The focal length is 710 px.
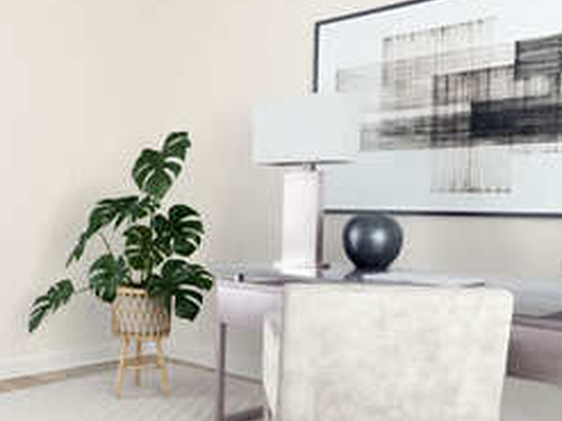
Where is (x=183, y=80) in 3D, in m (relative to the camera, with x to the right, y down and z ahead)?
(-0.65, -0.84, 4.57)

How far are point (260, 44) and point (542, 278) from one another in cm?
198

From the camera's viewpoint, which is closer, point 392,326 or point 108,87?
point 392,326

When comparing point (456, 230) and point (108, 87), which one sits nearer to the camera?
point (456, 230)

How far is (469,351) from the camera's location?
6.64 ft

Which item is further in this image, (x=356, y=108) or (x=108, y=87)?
(x=108, y=87)

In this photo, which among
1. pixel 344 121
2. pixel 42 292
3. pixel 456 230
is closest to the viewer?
pixel 344 121

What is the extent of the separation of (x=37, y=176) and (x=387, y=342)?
2.75 meters

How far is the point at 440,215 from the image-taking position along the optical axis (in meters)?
3.46

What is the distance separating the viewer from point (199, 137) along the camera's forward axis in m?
4.48

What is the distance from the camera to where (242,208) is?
14.0 ft

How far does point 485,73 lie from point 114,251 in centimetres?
236

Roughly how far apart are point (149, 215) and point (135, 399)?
1000mm

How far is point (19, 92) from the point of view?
3942mm

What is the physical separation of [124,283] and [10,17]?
1.67 m

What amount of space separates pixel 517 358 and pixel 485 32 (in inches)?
63.0

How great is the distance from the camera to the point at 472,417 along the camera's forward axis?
2.07 meters

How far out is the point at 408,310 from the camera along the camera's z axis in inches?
77.8

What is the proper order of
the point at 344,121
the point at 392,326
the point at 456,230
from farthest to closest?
the point at 456,230 → the point at 344,121 → the point at 392,326

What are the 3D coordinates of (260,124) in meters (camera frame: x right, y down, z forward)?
(-0.10, -0.36, 3.01)

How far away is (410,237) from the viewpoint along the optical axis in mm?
3551

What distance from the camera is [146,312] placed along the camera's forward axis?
3688 mm

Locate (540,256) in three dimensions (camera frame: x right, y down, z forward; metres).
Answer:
(1.04, 0.20, 3.22)
